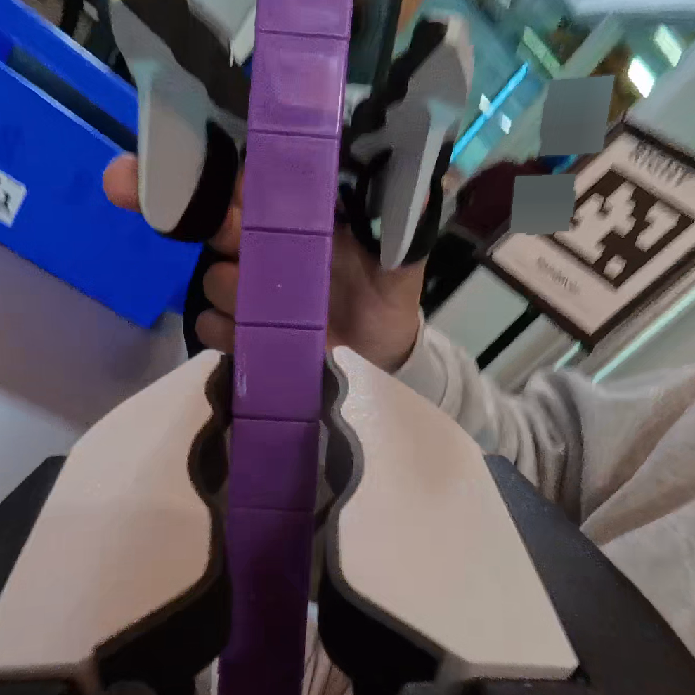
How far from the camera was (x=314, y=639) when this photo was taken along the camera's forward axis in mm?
324

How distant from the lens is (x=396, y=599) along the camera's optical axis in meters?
0.069

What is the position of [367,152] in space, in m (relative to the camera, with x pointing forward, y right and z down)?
(0.213, 0.005, -0.069)

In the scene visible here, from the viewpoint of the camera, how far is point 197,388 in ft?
0.352

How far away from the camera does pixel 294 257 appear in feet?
0.393

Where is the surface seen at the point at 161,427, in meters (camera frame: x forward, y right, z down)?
(0.096, -0.034, 0.015)

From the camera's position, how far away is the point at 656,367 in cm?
296.0

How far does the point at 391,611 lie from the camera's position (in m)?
0.067

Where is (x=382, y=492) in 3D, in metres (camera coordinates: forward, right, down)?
(0.086, 0.005, 0.023)

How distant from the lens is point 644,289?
2.820 ft

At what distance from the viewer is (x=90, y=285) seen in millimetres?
389

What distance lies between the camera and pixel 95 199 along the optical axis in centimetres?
35.6
